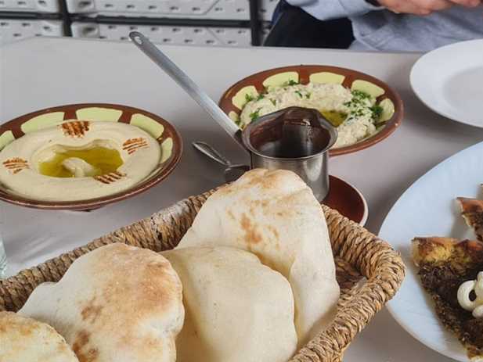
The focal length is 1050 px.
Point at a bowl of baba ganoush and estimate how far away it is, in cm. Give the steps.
Position in the image: (325, 94)
Endpoints: (228, 88), (403, 113)
Apparent span = sqrt((403 - 228)**2 + (113 - 88)**2) = 177 px
Real span ~ 18.1 cm
Distance from the camera = focal length * real span / apparent span = 1050 * 18.1 / 177 = 107.4 cm
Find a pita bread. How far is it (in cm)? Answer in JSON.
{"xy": [218, 349], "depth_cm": 69.9}
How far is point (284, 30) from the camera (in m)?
1.334
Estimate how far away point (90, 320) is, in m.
0.683
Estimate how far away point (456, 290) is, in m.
0.839
